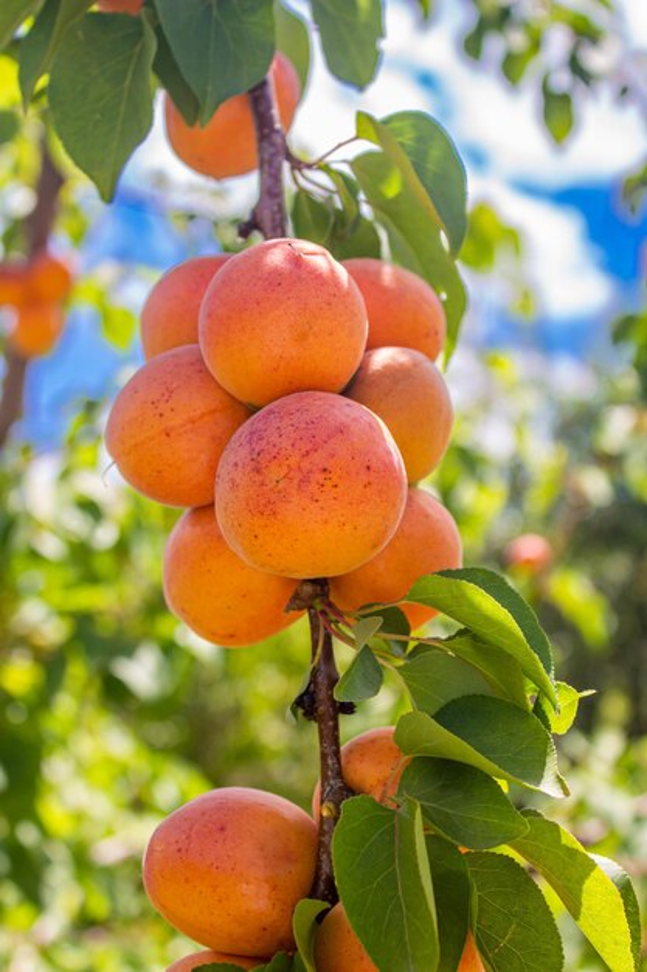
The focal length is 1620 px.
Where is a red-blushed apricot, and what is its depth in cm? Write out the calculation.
Location: (311, 486)
Opposite edges: (224, 536), (393, 441)
Apparent size = √((393 - 224)² + (536 - 441)²) = 194 px
True size ≈ 4.4 cm
Distance from the camera = focal length × true size / apparent size = 1620 × 4.4 / 194 = 36.7 cm
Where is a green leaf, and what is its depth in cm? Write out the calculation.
Location: (411, 233)
Opposite edges: (365, 152), (455, 343)
Apparent size = √((455 - 365)² + (343 - 152)²) = 211 px
True size ≈ 6.3 cm
Distance from the camera = focal length × true size / apparent size = 1620 × 6.3 / 211 = 48.4 cm
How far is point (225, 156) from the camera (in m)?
0.522
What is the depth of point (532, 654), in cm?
35.3
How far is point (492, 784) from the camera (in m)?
0.355
